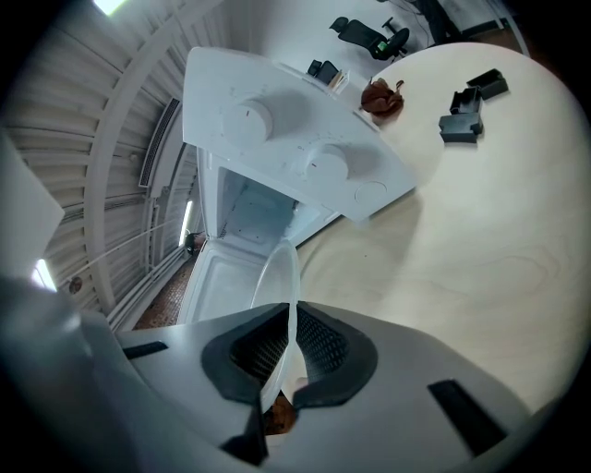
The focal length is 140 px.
<question>Figure out the depth difference between the surface at 235,283 and the closer surface at 226,139
Give it in centimeters. Roughly is fine.</question>
<answer>30 cm</answer>
<question>Figure out the depth difference between the surface at 287,194 and the closer surface at 389,256
Give it in centimeters. Roughly is fine.</question>
<answer>6 cm</answer>
<question>Figure out the depth difference between the surface at 285,233 and the closer surface at 384,249
Give it in centimeters. Roughly is fine.</question>
<answer>26 cm</answer>
<question>Calculate the distance from the surface at 288,215 to the surface at 384,249. Give it in centimeters. Roughly is fine.</question>
<answer>34 cm</answer>
<question>What's the distance to the surface at 288,215 from the camera position? Give it in centimeters. Roughly is fine.</question>
<answer>46 cm</answer>
<question>Please compute the straight-line distance between the surface at 235,283 and the surface at 287,194. Give it in centimeters. Roughly is fine.</question>
<answer>33 cm</answer>
<question>how far is the surface at 226,139 from the surface at 389,256 in real life
Give it in centimeters. Roughly is fine.</question>
<answer>21 cm</answer>
